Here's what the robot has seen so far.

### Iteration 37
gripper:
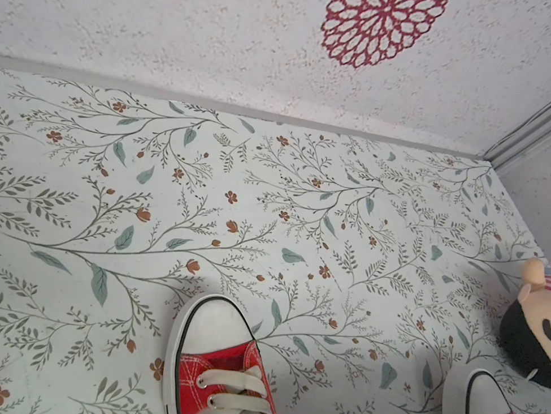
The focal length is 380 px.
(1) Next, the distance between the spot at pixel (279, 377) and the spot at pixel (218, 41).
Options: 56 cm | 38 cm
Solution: 38 cm
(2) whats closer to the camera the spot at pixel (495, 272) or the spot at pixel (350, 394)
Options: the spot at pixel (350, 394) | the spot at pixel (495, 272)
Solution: the spot at pixel (350, 394)
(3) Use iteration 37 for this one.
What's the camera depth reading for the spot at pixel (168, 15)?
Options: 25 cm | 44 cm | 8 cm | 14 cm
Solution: 44 cm

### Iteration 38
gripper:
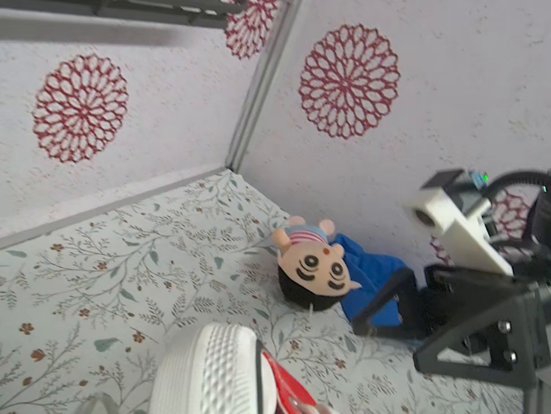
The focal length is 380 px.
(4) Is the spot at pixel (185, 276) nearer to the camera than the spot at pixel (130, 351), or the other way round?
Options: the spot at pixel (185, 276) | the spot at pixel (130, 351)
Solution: the spot at pixel (130, 351)
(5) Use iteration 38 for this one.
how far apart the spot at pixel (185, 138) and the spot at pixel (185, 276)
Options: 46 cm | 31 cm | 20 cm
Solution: 31 cm
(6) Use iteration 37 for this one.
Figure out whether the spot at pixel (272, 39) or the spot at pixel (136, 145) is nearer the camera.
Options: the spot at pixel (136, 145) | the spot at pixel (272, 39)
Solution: the spot at pixel (136, 145)
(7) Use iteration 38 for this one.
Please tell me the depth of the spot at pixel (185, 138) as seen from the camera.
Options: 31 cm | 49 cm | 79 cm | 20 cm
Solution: 79 cm
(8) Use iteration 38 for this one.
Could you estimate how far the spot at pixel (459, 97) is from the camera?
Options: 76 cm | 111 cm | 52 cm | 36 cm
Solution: 76 cm
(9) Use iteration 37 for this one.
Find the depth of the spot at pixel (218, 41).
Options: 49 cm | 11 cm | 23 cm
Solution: 49 cm
